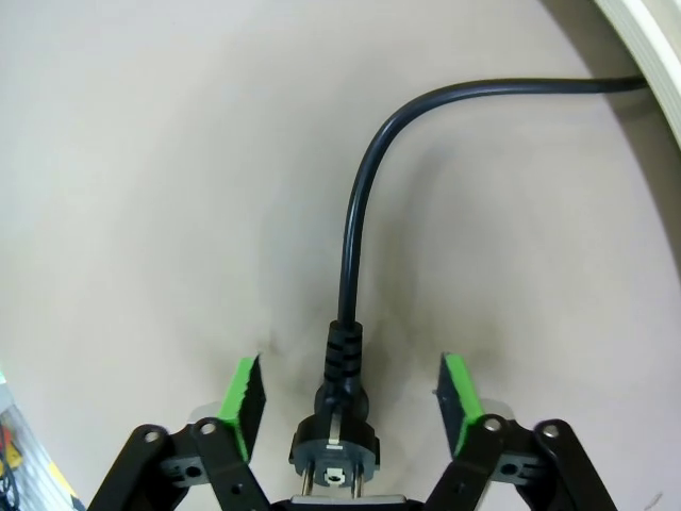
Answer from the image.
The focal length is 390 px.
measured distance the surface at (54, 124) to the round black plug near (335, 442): 226 millimetres
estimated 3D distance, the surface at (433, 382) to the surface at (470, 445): 77 millimetres
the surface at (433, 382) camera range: 164 millimetres
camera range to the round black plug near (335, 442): 131 millimetres
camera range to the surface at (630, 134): 140 millimetres
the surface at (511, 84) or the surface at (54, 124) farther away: The surface at (54, 124)
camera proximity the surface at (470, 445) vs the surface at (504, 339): The surface at (470, 445)
